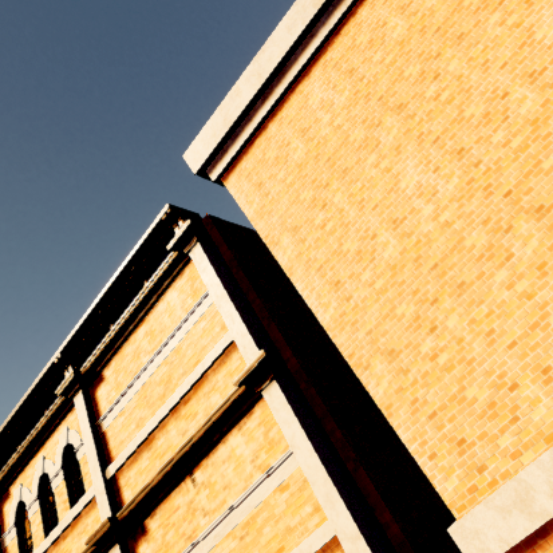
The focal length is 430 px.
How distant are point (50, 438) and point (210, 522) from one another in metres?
4.90

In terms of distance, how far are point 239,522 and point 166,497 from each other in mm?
1546

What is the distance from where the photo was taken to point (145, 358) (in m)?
8.14

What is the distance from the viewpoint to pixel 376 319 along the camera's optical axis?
17.7 feet

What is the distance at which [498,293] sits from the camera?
4.53m

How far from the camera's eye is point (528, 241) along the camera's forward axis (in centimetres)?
440

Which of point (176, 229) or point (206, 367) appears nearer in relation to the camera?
point (206, 367)

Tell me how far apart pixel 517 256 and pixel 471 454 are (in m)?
2.09

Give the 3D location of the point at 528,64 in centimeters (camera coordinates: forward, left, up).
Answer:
(457, -294, 247)

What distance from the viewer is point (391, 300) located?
209 inches

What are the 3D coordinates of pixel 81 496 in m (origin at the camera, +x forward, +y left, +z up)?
(8.95, 3.67, -4.06)

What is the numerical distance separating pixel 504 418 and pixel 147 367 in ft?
19.1

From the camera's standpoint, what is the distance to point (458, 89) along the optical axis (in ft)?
16.6

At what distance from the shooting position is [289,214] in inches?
257

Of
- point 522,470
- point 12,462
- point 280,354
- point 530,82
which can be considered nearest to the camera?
point 522,470

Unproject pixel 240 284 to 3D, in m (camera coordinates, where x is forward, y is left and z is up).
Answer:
(7.33, 0.59, -0.09)

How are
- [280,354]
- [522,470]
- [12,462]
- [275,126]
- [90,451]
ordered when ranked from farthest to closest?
[12,462], [90,451], [275,126], [280,354], [522,470]

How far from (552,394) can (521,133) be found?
2.77 m

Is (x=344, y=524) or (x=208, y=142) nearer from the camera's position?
(x=344, y=524)

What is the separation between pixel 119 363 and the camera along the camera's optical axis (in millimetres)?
8608

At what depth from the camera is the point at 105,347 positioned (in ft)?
28.7

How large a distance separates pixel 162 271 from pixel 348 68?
474cm

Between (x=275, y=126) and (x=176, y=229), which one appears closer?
(x=275, y=126)
